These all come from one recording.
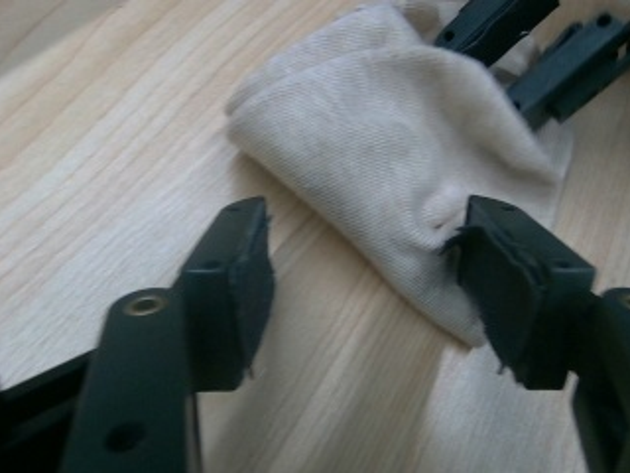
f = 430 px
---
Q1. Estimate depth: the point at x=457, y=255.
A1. Around 0.094 meters.

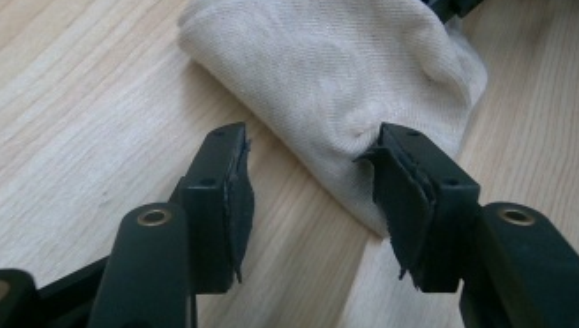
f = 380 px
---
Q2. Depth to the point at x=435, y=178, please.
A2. Around 0.073 meters.

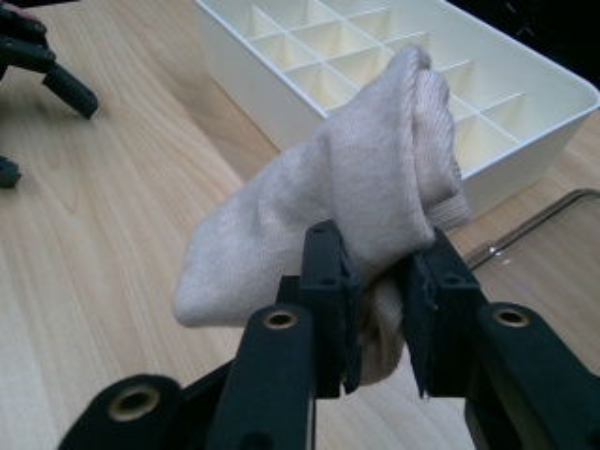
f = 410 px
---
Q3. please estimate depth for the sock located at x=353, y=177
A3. Around 0.087 meters.

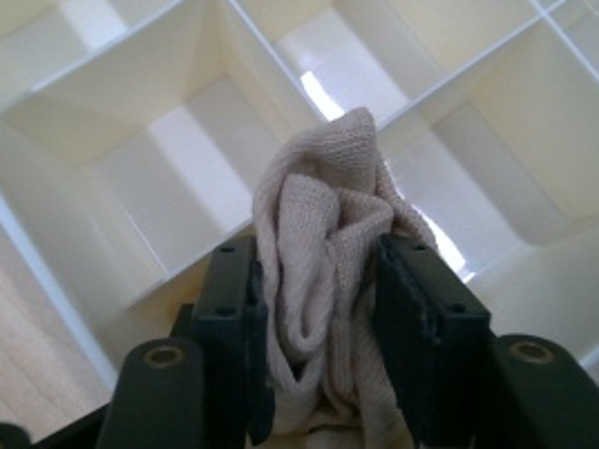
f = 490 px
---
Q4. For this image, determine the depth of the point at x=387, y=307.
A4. Around 0.084 meters.

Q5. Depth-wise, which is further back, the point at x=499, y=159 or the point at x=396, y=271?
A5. The point at x=499, y=159.

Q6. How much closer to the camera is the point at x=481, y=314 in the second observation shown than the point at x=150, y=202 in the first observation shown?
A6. 0.047 meters.

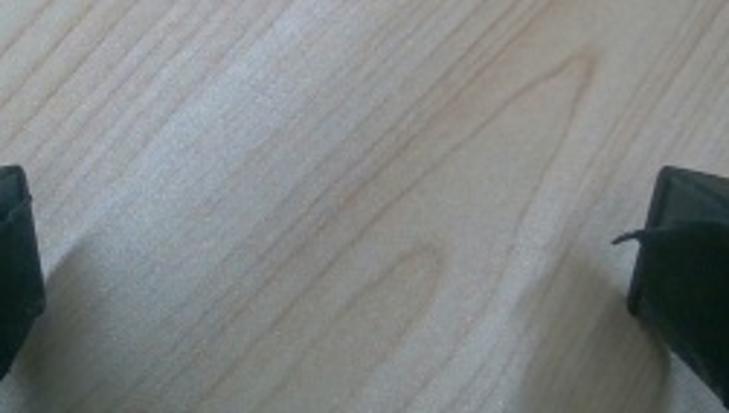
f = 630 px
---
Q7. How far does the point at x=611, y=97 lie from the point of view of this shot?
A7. Around 0.117 meters.

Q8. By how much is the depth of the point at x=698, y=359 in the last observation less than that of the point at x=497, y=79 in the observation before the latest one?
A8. 0.072 meters.

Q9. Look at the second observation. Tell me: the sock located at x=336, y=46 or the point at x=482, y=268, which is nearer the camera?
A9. The point at x=482, y=268.

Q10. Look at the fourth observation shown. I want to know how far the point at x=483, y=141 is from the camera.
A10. Around 0.170 meters.

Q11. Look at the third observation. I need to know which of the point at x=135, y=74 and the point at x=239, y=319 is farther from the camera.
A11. The point at x=135, y=74.

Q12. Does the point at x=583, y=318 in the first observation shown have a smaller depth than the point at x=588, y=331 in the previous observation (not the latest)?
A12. Yes.

